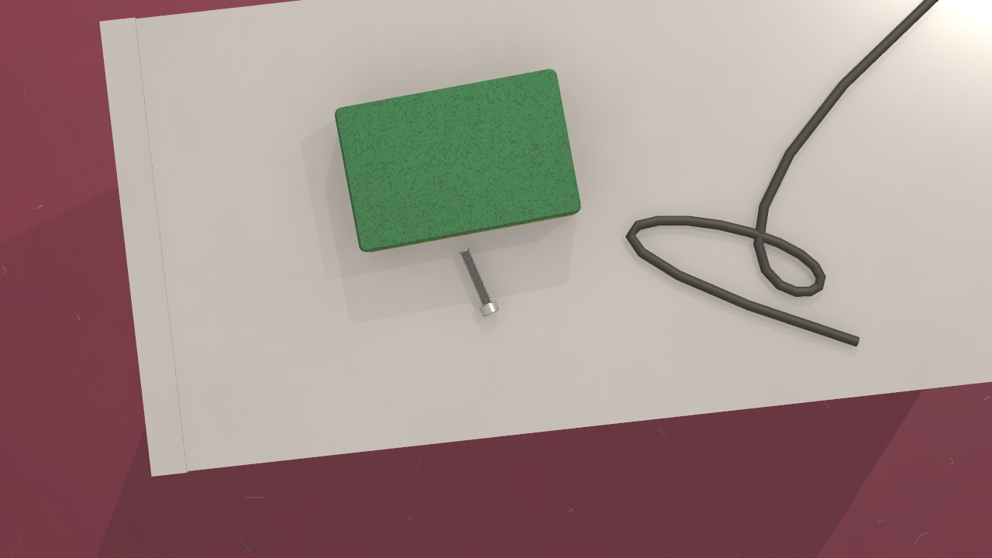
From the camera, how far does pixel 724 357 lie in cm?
62.4

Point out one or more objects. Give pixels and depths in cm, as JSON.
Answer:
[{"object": "bolt", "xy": [479, 285], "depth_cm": 61.8}]

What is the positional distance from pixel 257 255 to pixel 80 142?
469 mm

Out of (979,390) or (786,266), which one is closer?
(786,266)

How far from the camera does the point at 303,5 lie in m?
0.622

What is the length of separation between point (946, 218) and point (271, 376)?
294mm

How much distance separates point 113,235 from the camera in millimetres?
1043

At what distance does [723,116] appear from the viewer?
0.623 metres

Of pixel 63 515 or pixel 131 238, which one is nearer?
pixel 131 238

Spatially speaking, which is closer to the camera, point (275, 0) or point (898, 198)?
point (898, 198)

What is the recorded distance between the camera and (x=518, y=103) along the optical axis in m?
0.599

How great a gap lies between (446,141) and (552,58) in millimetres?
63

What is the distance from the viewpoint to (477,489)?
3.429 ft

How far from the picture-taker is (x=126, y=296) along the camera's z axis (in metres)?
1.044

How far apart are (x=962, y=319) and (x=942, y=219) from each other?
0.043 metres

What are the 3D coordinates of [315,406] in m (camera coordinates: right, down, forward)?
(-0.077, 0.054, 0.624)

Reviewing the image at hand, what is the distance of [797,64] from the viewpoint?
62.3 centimetres

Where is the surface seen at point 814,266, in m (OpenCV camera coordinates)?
(0.134, -0.005, 0.619)
